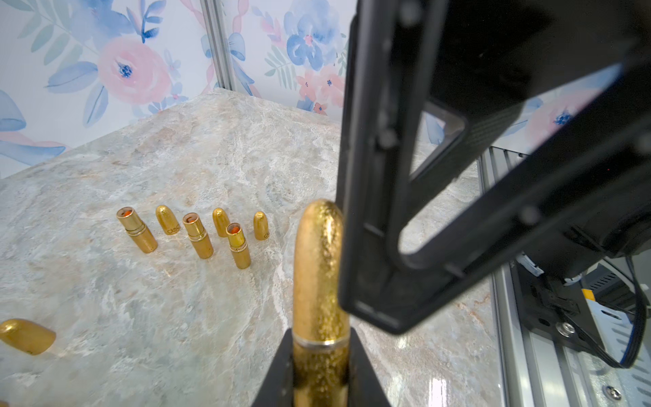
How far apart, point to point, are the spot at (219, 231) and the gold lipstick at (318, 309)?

Roughly 27.1 centimeters

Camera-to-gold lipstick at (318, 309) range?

Roughly 7.0 centimeters

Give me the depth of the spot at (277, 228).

Roughly 32.7 centimeters

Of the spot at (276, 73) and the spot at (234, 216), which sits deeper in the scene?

The spot at (276, 73)

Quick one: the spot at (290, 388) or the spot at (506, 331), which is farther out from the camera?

The spot at (506, 331)

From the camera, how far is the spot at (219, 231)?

Roughly 30.5 centimeters

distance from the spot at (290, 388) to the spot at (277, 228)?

Roughly 27.0 centimeters

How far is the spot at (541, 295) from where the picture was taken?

Roughly 26.4 centimeters

